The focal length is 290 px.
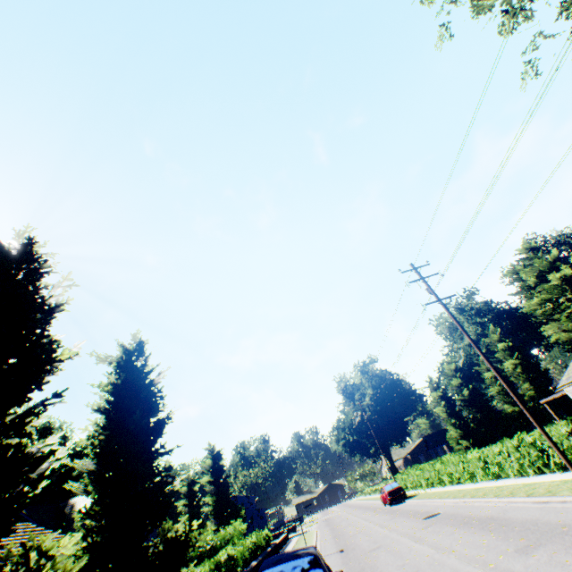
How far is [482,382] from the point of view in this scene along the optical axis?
56938mm

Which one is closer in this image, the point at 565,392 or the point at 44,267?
the point at 44,267

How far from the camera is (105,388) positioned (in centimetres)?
1171

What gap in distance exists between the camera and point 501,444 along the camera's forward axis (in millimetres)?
17234

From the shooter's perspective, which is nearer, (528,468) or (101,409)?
(101,409)

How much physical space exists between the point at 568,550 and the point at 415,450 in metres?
78.6

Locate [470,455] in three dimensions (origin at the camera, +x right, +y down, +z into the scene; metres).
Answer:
(12.84, 11.78, 19.89)

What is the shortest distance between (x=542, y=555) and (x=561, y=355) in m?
102

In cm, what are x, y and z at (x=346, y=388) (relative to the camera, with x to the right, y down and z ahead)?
(1358, 2303, 6438)

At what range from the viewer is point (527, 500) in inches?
431

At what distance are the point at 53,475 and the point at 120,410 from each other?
5.90m

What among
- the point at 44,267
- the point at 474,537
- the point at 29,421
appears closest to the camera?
the point at 29,421

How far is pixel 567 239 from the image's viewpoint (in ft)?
197

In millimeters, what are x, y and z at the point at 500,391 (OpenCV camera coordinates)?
(32674, 16166, 43656)

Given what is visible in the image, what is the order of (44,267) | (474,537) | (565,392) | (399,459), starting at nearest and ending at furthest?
(44,267) → (474,537) → (565,392) → (399,459)

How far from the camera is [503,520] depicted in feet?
32.2

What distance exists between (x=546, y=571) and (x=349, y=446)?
6106cm

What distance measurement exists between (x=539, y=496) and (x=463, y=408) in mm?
40860

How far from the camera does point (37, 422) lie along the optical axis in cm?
623

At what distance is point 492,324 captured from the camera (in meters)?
59.8

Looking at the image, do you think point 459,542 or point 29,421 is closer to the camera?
point 29,421

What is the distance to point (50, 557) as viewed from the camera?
4195 mm

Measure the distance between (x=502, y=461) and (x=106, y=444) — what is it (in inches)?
872
